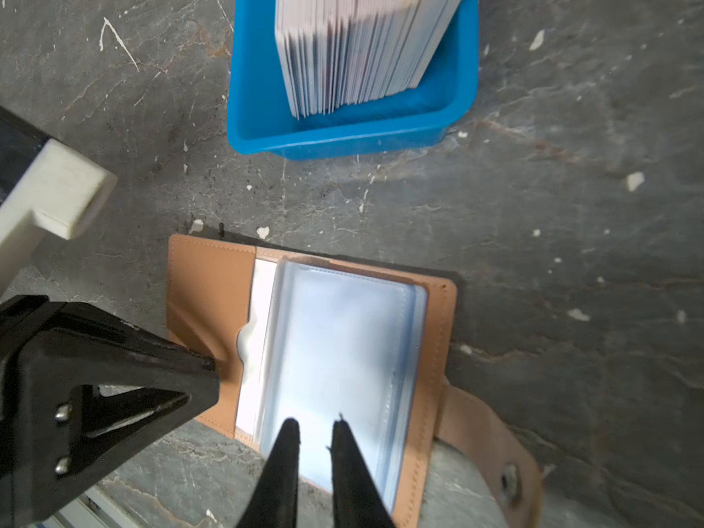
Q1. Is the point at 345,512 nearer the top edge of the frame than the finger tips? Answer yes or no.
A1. no

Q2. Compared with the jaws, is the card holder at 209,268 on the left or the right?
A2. left

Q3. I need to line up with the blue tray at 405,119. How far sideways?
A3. 1.1 in to the right

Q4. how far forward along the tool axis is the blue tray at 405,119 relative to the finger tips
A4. 1.8 in

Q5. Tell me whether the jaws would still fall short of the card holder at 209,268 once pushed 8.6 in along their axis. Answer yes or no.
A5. no

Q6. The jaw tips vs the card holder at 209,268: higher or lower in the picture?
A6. lower

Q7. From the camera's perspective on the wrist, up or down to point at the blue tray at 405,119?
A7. up

